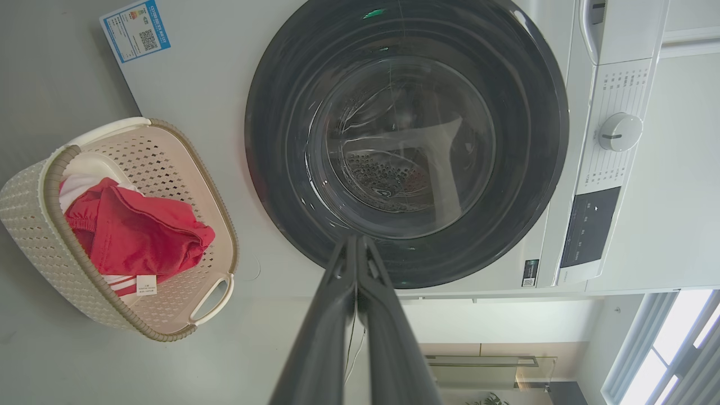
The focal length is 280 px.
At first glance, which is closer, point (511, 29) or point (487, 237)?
point (511, 29)

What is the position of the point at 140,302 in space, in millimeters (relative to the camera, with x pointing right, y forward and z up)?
(-370, 445, -139)

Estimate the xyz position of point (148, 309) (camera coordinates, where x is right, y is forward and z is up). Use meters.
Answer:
(-0.345, 0.431, -0.146)

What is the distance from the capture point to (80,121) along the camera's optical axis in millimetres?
384

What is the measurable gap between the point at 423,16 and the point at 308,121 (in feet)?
0.68

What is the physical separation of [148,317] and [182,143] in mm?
276

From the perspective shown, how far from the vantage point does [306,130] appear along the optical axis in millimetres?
420

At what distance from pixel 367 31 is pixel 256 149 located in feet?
0.74

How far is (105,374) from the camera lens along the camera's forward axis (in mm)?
385

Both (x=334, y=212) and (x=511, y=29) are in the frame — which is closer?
(x=511, y=29)

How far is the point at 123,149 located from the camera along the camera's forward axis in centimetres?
36.8

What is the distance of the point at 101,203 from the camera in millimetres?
345

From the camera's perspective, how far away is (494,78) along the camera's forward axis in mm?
359

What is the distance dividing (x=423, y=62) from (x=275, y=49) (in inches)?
7.95

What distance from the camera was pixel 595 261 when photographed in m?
0.47

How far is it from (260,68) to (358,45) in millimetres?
136

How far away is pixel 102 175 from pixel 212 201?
0.515ft

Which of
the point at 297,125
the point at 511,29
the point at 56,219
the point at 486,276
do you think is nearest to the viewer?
the point at 56,219

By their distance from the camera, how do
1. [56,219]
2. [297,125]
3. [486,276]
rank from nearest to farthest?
[56,219]
[297,125]
[486,276]

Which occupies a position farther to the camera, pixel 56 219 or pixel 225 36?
pixel 225 36

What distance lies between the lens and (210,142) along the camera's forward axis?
44.5cm

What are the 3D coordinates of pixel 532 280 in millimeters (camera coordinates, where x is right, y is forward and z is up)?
(312, 497, -114)

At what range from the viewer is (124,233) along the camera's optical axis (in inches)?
13.83
